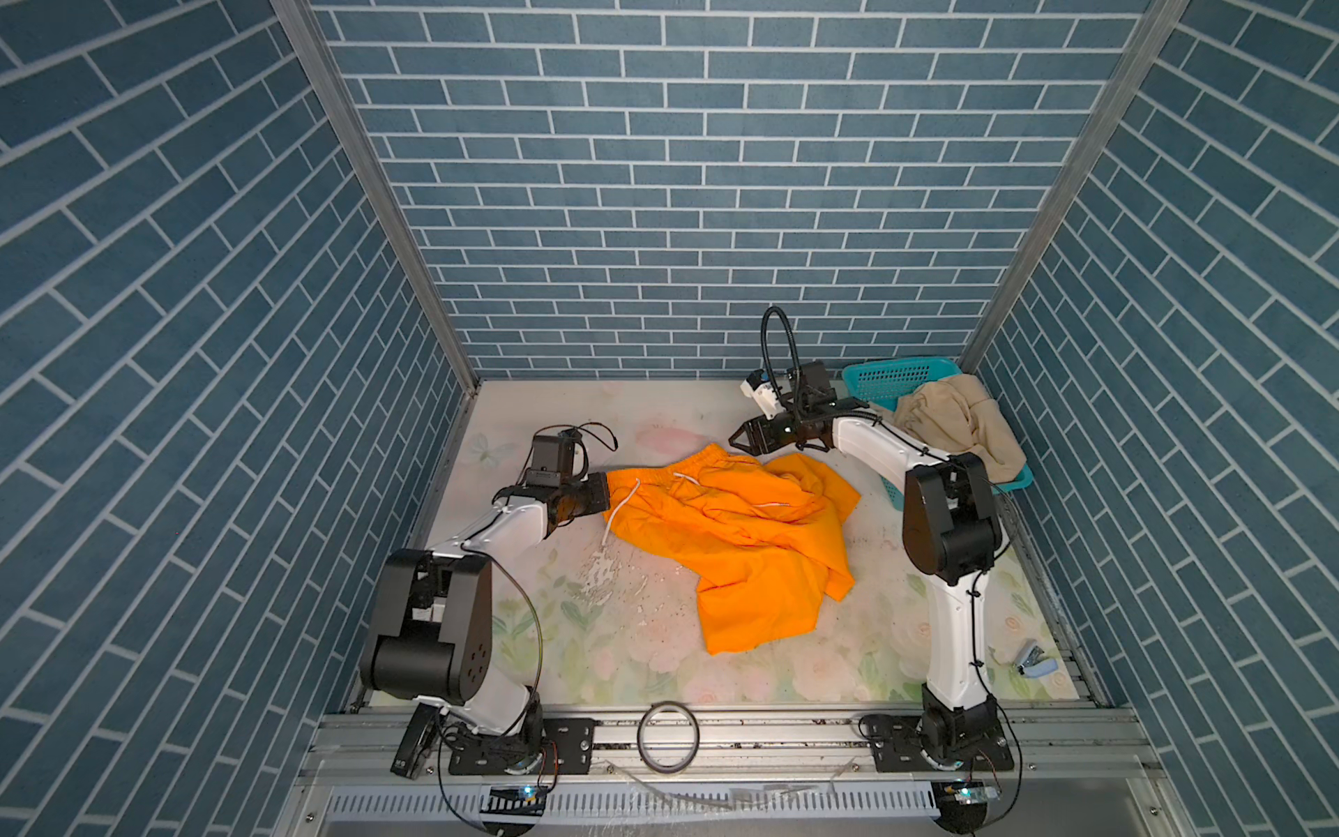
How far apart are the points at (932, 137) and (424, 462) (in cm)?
114.7
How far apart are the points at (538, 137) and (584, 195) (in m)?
0.12
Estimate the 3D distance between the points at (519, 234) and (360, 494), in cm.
55.3
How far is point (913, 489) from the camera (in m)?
0.58
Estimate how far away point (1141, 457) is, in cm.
76.4
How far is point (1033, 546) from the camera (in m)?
1.02
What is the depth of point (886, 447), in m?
0.66
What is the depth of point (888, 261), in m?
1.03
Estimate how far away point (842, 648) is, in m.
0.85
